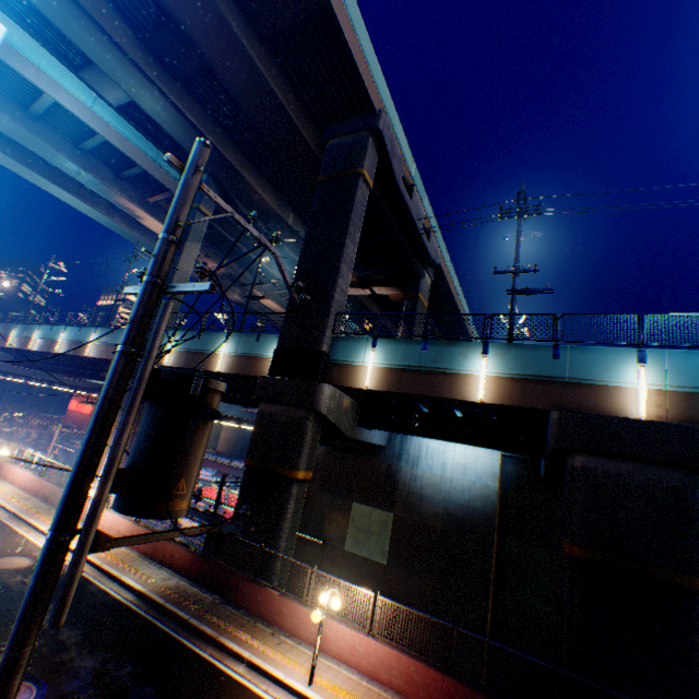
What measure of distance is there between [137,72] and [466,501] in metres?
31.3

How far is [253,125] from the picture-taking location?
23594 millimetres

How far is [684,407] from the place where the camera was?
11.3m

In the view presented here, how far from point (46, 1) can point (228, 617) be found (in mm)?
28775

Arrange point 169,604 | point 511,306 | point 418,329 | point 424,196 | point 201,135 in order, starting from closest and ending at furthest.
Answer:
point 169,604 → point 511,306 → point 201,135 → point 424,196 → point 418,329

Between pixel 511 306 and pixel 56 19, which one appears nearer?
pixel 511 306

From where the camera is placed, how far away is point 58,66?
2308cm

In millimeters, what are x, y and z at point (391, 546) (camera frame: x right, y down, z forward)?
(2654, 12445, 22062)

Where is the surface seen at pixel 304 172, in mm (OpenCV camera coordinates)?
(-3198, -12521, 24656)

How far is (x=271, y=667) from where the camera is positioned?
10336 millimetres

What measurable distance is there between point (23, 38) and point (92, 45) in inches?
302

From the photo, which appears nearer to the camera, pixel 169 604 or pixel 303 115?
pixel 169 604

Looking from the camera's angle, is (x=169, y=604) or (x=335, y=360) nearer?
(x=169, y=604)

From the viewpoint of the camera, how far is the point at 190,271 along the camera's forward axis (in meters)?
26.5

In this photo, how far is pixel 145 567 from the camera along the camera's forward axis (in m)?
15.0

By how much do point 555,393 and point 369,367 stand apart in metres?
7.64

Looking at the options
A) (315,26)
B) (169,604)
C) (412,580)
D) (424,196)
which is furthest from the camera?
(424,196)

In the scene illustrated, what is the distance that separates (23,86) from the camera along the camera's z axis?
901 inches

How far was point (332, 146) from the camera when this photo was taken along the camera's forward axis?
2188 cm

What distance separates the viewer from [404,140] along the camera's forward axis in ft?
82.1

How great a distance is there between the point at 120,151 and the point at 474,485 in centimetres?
3469

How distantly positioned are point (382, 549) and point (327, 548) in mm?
4049

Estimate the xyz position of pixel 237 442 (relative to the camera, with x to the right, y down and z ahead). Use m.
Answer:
(-23.10, 19.27, 72.12)
